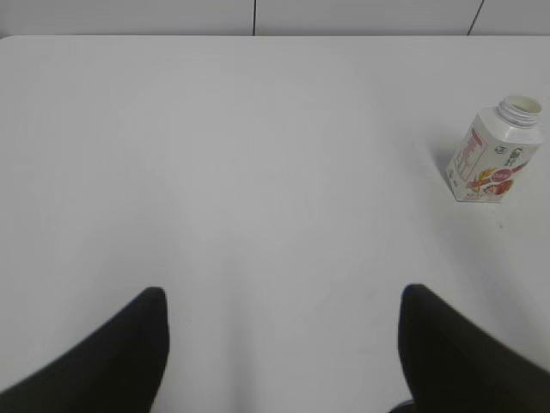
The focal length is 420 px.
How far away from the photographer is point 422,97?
0.612 meters

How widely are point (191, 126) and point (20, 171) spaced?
0.193m

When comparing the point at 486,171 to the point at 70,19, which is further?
the point at 70,19

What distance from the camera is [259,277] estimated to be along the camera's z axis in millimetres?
394

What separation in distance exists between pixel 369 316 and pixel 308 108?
0.301 m

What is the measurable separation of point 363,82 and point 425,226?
10.58 inches

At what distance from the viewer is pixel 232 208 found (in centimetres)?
44.7

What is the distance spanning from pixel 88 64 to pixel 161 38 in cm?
12.2

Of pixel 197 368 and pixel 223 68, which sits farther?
pixel 223 68

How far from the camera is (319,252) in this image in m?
0.418

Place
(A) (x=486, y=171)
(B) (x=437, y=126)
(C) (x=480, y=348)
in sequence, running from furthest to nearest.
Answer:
(B) (x=437, y=126) → (A) (x=486, y=171) → (C) (x=480, y=348)

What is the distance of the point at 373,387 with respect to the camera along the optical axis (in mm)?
336

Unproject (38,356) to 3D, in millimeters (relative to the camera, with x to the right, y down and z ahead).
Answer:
(-185, 128, 333)

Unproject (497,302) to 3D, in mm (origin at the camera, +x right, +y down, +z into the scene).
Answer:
(206, 102, 397)

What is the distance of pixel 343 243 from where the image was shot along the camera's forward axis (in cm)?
42.8

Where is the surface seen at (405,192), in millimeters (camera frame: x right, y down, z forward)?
(149, 0, 483)

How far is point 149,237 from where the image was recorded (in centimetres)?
41.4

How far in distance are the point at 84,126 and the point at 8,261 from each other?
19.3 cm

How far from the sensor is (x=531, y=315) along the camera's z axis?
391mm

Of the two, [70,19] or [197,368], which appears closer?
[197,368]

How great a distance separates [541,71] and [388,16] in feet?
0.876

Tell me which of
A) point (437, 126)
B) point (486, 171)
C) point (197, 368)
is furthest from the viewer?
point (437, 126)

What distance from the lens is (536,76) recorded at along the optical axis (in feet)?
2.253
